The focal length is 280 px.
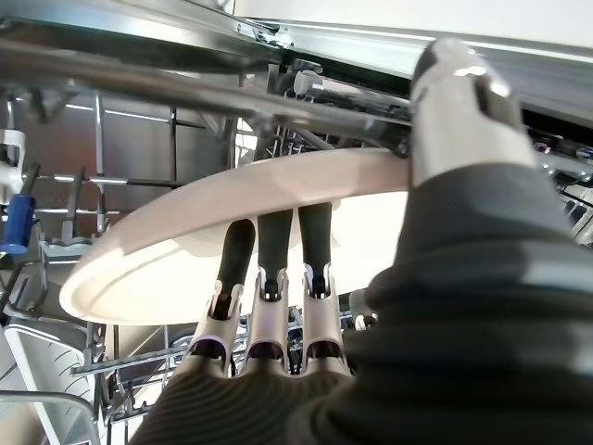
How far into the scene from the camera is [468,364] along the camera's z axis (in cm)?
4.0

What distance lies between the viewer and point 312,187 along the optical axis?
3.05 inches

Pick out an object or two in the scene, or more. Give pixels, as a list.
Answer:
- plate (168, 250)

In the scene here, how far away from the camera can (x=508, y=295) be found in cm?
4.1
